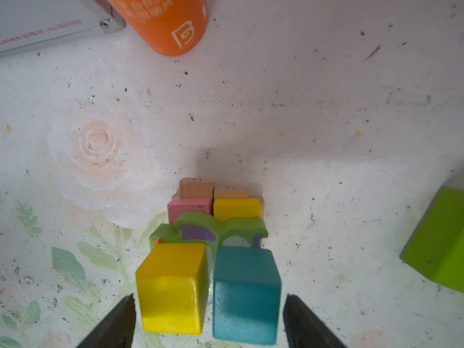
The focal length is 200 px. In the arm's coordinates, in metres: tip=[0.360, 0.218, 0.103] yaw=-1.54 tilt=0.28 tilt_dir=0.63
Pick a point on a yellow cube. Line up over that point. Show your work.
Yellow cube: pixel (172, 288)
Spot straight below the gripper: (207, 307)
Gap right in the picture ≈ -0.016 m
Gap up in the picture ≈ 0.009 m
Picture right, in the arm's axes = (cos(yaw), sin(yaw)) = (cos(-1.54), sin(-1.54)) = (0.031, -1.000)
Picture up, in the arm's axes = (-sin(yaw), cos(yaw)) = (1.000, 0.031)
Move = gap right × picture right + gap up × picture up = -0.016 × (0.031, -1.000) + 0.009 × (1.000, 0.031) = (0.009, 0.016) m
New position = tip + move = (0.360, 0.218) + (0.009, 0.016) = (0.369, 0.234) m
Length of the move = √(0.009² + 0.016²) = 0.018 m
Lined up before moving (within 0.02 m)? 0.018 < 0.02, so yes
